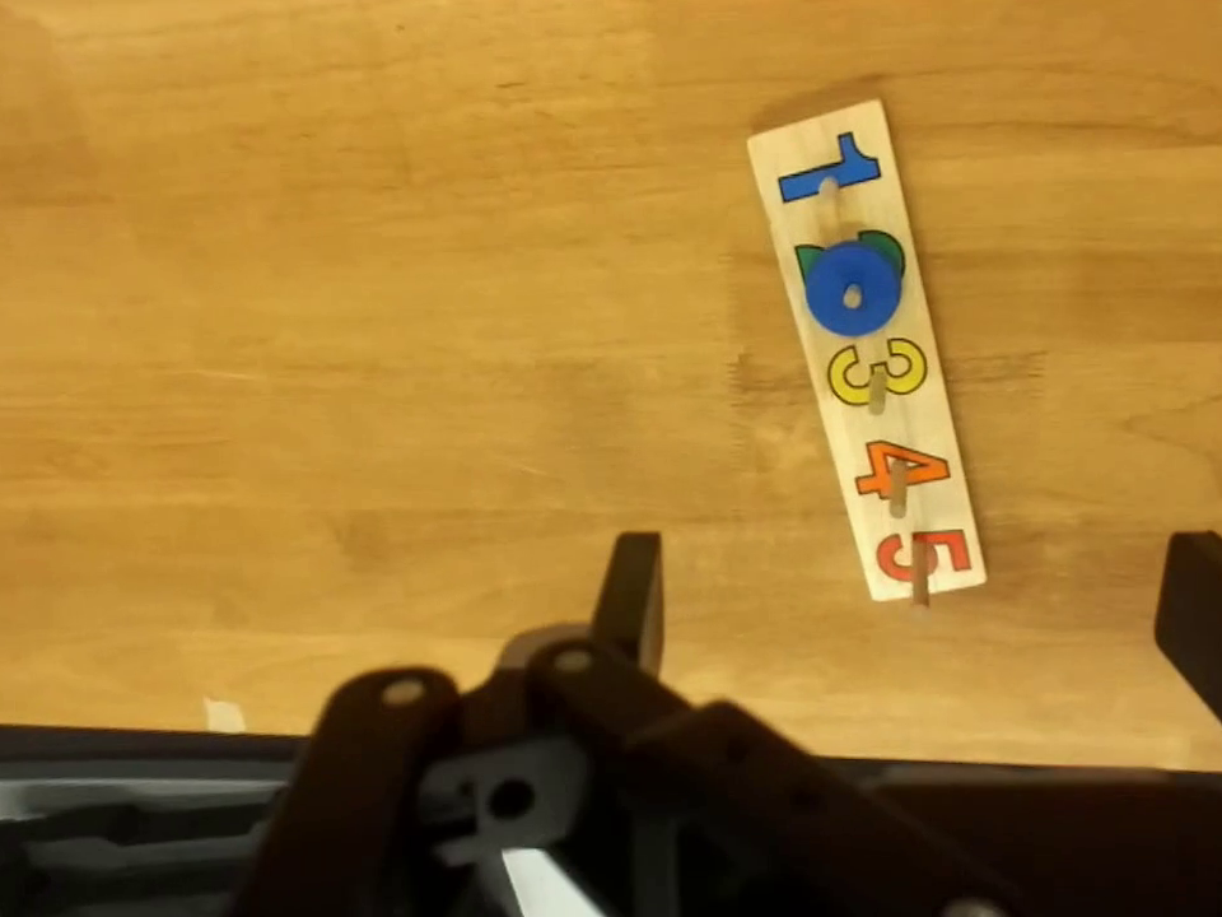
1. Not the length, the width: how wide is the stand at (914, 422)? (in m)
0.054 metres
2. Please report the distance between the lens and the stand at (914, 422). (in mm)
406 millimetres
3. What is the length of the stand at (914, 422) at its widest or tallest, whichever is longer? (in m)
0.197 metres
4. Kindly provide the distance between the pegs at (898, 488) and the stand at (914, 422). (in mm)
31 millimetres
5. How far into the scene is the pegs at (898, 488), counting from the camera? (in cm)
41.6 centimetres
